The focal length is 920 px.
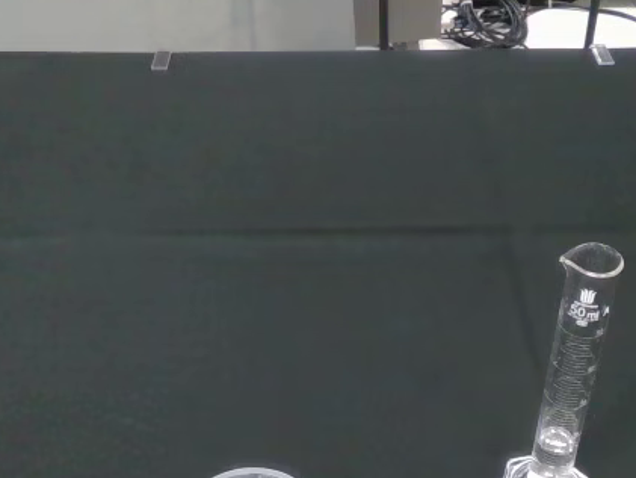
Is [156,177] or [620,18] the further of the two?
[620,18]

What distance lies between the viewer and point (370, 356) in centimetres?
68.6

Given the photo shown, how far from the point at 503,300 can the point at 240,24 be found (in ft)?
5.133

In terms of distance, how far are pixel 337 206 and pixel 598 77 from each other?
1.200 feet

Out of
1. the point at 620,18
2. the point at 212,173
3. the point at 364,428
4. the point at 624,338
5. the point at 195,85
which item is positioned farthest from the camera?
the point at 620,18

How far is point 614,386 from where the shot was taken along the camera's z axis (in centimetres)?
65.5

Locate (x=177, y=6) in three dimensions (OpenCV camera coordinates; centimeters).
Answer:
(-31.2, -51.9, 211.2)

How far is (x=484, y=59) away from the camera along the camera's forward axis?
1041mm

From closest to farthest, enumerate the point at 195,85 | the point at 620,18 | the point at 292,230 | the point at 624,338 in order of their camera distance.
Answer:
the point at 624,338 < the point at 292,230 < the point at 195,85 < the point at 620,18

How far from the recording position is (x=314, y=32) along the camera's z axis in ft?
7.246

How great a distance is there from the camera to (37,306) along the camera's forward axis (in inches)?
29.12

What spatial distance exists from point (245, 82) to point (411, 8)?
138.9 centimetres

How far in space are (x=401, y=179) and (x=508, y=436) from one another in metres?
0.312

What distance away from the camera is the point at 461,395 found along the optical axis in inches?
25.69

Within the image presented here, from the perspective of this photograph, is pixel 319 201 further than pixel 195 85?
No

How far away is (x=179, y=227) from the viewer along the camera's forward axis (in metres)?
0.813

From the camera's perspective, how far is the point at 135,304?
2.421 ft

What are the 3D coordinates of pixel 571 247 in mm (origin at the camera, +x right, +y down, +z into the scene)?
(217, 7, 779)

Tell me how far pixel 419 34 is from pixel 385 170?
1.563 metres

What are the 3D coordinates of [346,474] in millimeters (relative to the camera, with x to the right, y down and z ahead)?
(19, 155, 602)

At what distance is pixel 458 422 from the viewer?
63.3cm

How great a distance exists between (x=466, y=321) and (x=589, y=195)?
0.209m

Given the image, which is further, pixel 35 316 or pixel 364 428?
pixel 35 316
